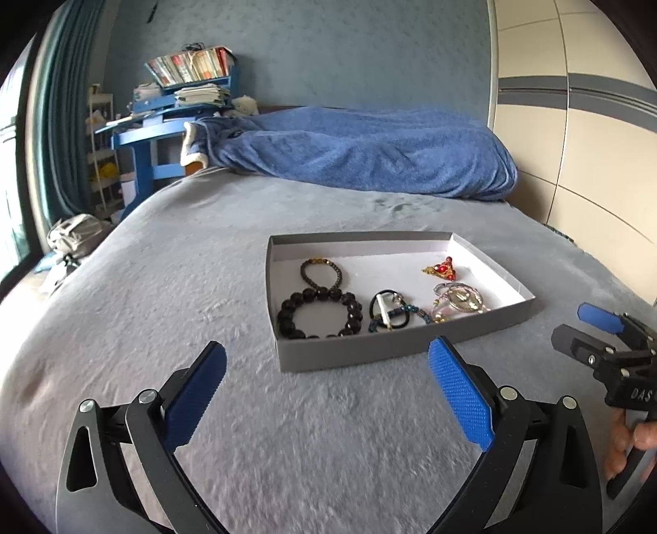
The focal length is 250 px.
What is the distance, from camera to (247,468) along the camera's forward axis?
11.2 centimetres

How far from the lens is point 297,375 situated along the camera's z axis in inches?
7.12

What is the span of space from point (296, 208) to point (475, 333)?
440 millimetres

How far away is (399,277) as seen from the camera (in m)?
0.315

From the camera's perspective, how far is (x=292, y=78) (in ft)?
4.251

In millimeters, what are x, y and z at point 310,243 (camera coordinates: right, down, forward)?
(-24, -37, 335)

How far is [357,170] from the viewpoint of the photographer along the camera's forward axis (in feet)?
2.837

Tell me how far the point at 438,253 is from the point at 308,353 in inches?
11.74

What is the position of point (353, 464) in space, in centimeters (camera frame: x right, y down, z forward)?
(1.5, 11.8, 12.1)

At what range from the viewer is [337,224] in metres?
0.467

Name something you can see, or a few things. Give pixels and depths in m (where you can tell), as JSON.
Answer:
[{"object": "rumpled blue blanket", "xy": [370, 152], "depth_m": 0.857}, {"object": "thin dark bead bracelet", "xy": [322, 271]}, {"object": "shallow grey box", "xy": [283, 288], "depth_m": 0.279}, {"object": "white bar", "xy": [382, 305], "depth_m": 0.251}, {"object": "large black bead bracelet", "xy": [318, 314]}]

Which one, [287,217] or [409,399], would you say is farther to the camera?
[287,217]

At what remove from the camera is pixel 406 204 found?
66.7 centimetres

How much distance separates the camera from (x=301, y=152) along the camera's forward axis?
2.855ft

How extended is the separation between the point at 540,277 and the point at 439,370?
43.2cm

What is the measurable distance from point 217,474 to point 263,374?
0.289ft

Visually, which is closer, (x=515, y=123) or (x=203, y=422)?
(x=203, y=422)
